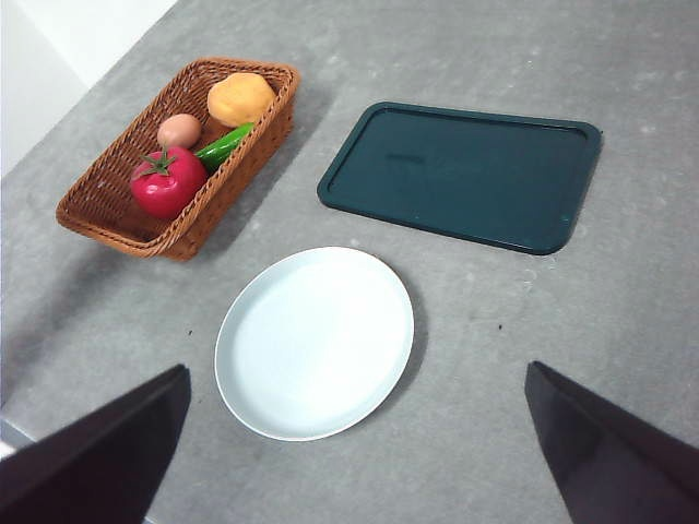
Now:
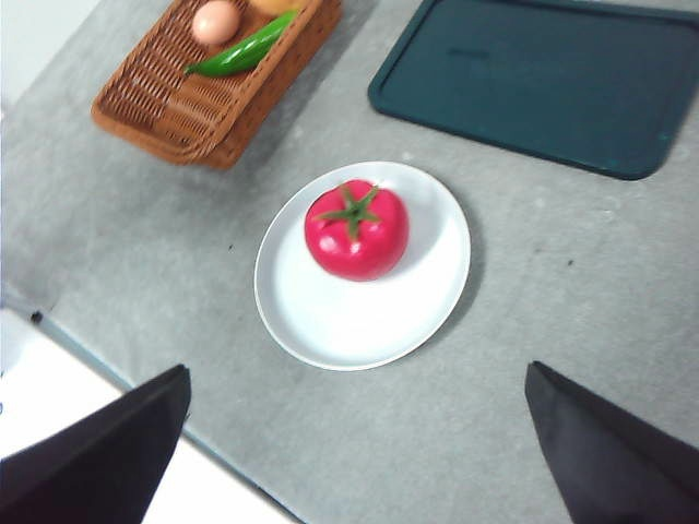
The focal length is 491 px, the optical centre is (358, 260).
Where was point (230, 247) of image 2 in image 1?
[190, 332]
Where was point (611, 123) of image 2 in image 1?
[522, 210]
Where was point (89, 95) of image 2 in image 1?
[52, 198]
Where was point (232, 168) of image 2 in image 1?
[192, 259]
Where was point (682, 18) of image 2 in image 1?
[571, 125]
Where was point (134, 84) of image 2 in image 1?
[100, 187]
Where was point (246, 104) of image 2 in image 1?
[207, 201]
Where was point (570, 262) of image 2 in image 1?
[500, 326]
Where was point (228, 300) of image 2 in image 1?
hidden
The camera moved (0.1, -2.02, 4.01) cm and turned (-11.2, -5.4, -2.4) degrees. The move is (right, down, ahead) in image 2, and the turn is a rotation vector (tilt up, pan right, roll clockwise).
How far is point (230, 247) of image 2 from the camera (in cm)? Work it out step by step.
Match in image 1: (190, 332)
Lens distortion: small
Corrected for the turn = (190, 332) rotated by (11.2, 5.4, 2.4) degrees = (241, 229)
Parallax in y = 229 - 247 = -18 px
Pixels from centre = 229 - 260 = -31 px
Depth = (focal length * move down - pixels from centre * move ahead) / parallax = (491 * (-2.02) - (-31) * 4.01) / (-18) = (-991.82 - (-124.31)) / (-18) = -867.51 / (-18) = 48.2 cm
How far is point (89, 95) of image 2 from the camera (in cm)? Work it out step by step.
Match in image 1: (52, 198)
Lens distortion: small
Corrected for the turn = (52, 198) rotated by (11.2, 5.4, 2.4) degrees = (105, 91)
Parallax in x = 105 - 89 = 16 px
Pixels from centre = 105 - 358 = -253 px
Depth = (focal length * move right - pixels from centre * move ahead) / parallax = (491 * 0.1 - (-253) * 4.01) / 16 = (49.1 - (-1014.53)) / 16 = 1063.63 / 16 = 66.5 cm
